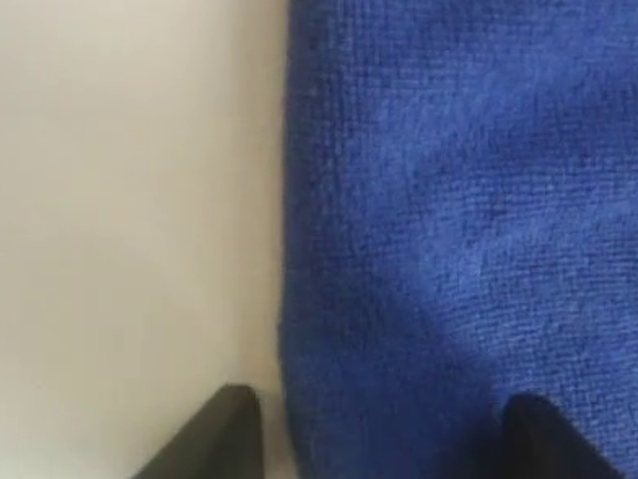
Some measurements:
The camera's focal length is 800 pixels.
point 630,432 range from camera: 0.131 m
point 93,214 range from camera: 0.116 m
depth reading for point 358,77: 0.111 m
